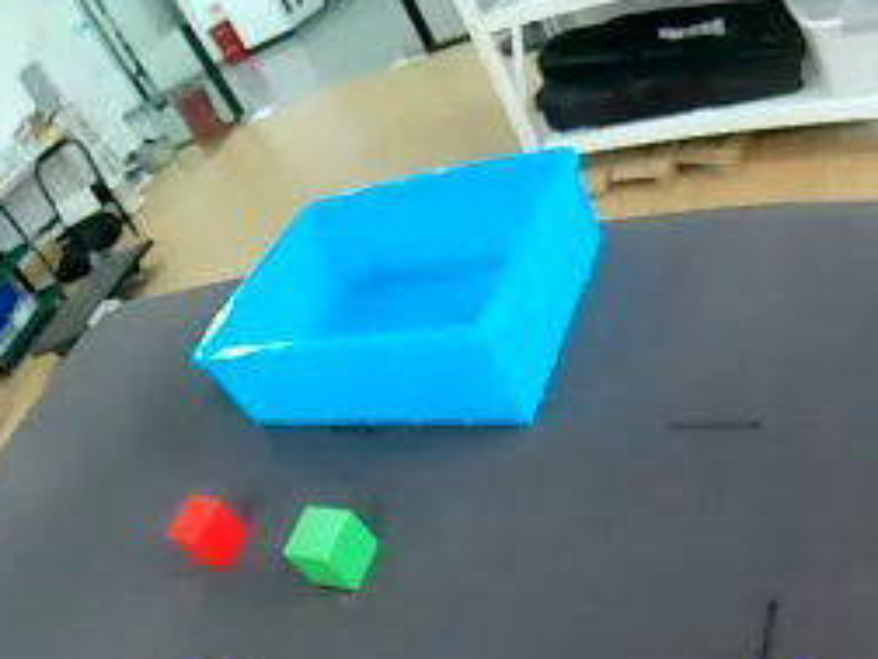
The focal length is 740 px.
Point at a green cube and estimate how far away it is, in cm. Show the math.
Pixel: (329, 545)
Edges: (294, 528), (371, 567)
Apparent span = sqrt((371 - 294)^2 + (567 - 528)^2) = 86 px
Physical span: about 4.4 cm
Depth = focal length * physical span / apparent span = 740 * 4.4 / 86 = 37.9 cm
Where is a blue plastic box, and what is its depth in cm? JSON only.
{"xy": [412, 301], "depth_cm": 51.3}
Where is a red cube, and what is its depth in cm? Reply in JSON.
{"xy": [210, 531], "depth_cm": 40.0}
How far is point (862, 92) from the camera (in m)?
1.530
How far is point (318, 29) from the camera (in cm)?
352.7
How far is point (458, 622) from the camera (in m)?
0.329
